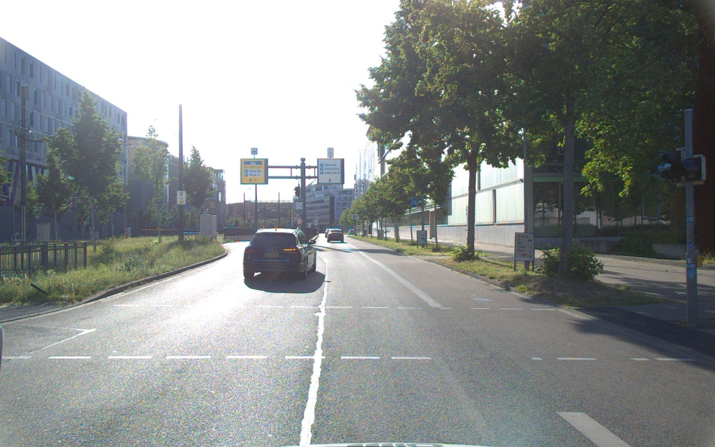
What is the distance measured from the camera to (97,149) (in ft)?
82.0

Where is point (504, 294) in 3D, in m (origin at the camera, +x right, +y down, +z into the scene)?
(3.48, 1.75, 14.84)

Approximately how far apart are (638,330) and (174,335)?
729 centimetres

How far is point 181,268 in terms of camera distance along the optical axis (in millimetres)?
20623

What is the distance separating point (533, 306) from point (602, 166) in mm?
14434

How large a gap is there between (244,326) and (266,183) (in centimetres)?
4693

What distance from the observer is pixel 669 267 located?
65.2ft

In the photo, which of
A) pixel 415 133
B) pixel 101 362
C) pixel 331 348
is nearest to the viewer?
pixel 101 362

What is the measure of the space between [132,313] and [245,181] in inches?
1802

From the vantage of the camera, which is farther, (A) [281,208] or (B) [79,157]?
(A) [281,208]

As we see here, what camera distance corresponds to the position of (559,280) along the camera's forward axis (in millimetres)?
14853

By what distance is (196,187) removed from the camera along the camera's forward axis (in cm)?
4501

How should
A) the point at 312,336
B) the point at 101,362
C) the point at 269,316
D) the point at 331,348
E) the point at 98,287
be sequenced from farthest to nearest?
the point at 98,287, the point at 269,316, the point at 312,336, the point at 331,348, the point at 101,362

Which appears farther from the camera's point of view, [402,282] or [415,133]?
[415,133]

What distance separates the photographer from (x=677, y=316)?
35.8ft

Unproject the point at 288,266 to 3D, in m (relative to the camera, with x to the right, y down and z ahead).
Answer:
(-2.07, 1.21, 16.52)

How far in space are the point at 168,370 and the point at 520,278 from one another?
39.7 feet

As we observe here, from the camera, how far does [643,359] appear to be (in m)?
7.69

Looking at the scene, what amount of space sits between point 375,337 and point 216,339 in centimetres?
229

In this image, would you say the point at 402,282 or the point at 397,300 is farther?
the point at 402,282

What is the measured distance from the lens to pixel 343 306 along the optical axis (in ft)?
40.3

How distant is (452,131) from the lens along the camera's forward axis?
21.7 meters

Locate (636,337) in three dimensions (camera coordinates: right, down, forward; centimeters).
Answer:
(422, 173, 928)
